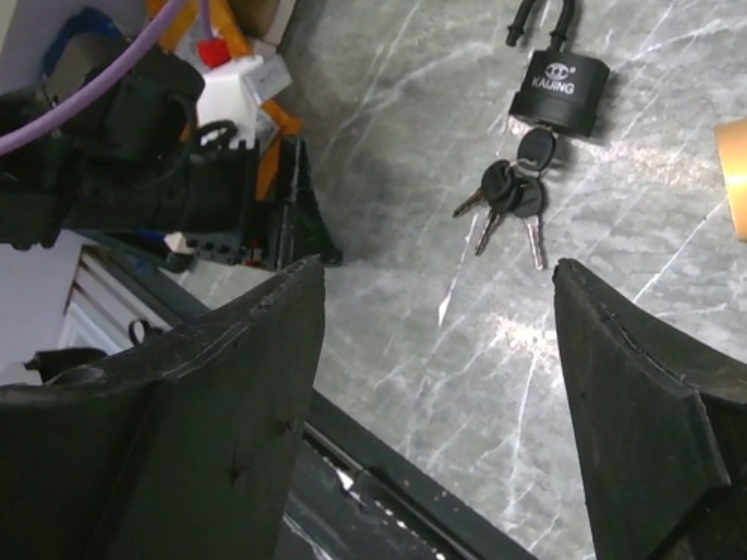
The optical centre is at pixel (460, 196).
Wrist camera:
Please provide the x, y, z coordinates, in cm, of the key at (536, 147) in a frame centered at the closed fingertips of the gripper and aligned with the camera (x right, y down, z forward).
(5.6, -5.0, 23.9)
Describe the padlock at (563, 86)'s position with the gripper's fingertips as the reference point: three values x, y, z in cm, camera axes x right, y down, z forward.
(7.1, -8.8, 22.5)
